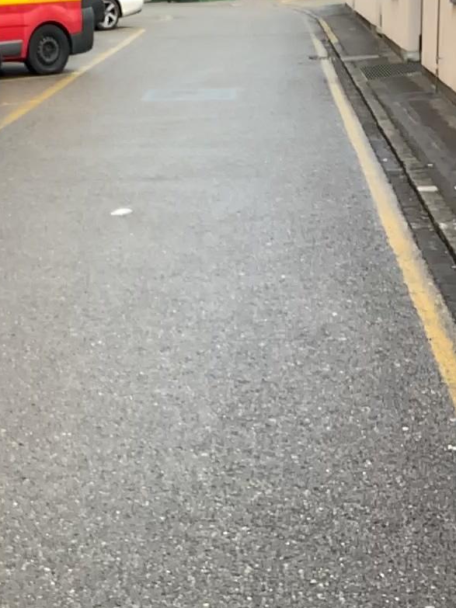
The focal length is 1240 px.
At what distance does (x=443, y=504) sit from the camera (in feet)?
11.9

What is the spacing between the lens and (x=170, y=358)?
478 centimetres

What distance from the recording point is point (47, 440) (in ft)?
13.2

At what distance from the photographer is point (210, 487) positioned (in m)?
3.73

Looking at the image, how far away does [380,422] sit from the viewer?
4.24 meters
